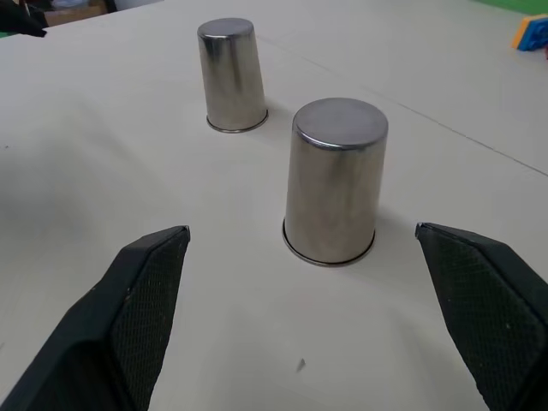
Relative to the camera, the spot at 513,345 sits at a depth of 6.3 centimeters.
The range from the camera to the spot at 223,111 is 28.5 centimeters.
The range offset of the spot at 240,90 beyond the spot at 496,271 is 20.4 centimeters.
